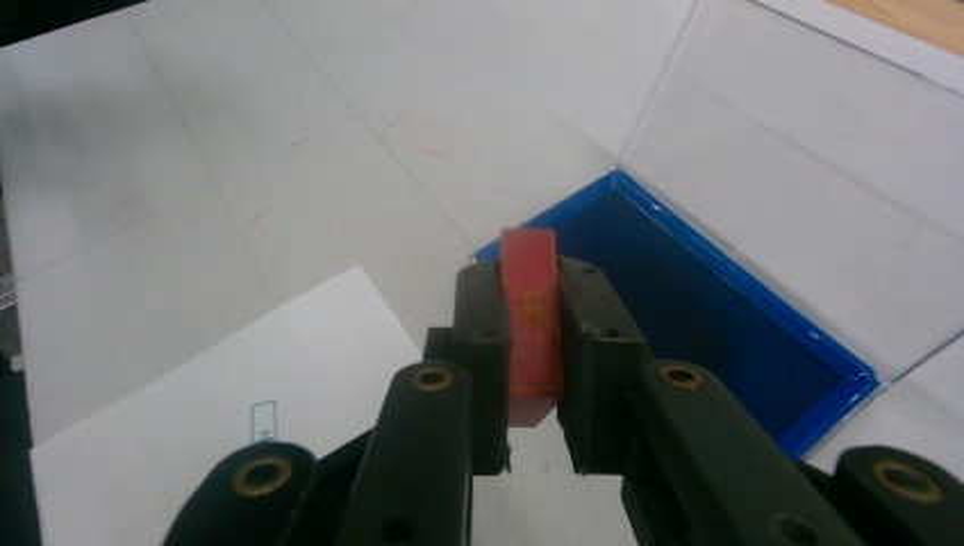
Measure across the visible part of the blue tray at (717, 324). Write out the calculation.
Actual span ~ 13.0 cm
Opposite edges: (563, 203), (837, 420)
Span in the image = sqrt((837 - 563)**2 + (420 - 203)**2) = 350 px
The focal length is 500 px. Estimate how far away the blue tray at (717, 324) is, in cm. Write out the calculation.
Depth = focal length * actual span / span in the image = 500 * 13.0 / 350 = 18.6 cm
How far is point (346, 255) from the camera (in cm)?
24.1
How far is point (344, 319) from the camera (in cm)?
22.0
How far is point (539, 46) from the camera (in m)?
0.32
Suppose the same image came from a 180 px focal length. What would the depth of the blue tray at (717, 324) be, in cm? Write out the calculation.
Depth = focal length * actual span / span in the image = 180 * 13.0 / 350 = 6.7 cm
